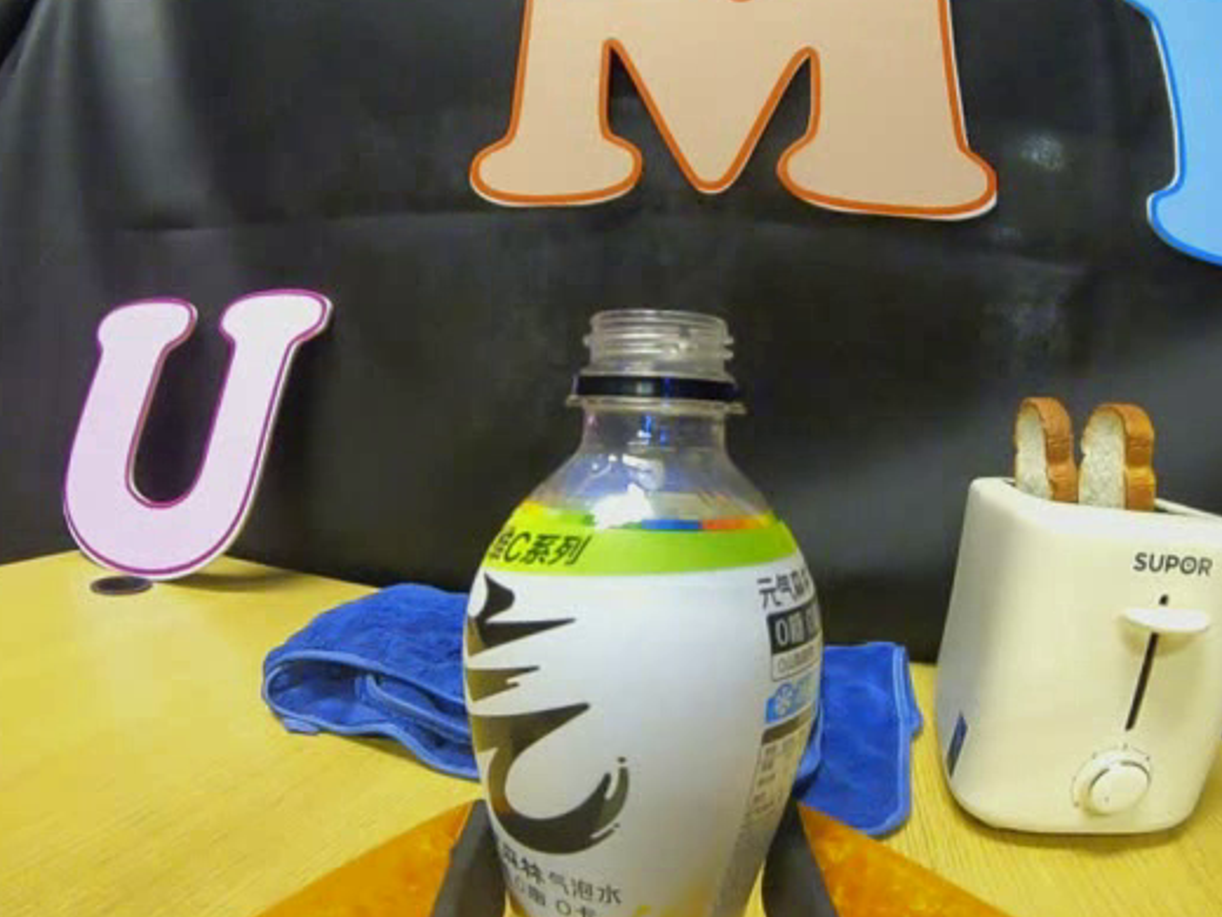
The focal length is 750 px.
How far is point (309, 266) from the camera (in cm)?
60.6
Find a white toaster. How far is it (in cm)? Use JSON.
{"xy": [1105, 598], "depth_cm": 27.0}
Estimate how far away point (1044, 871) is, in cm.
25.8
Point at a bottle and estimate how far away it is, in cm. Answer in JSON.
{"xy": [635, 605], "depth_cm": 10.9}
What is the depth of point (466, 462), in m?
0.610
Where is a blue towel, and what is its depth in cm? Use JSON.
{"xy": [365, 675], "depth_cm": 38.8}
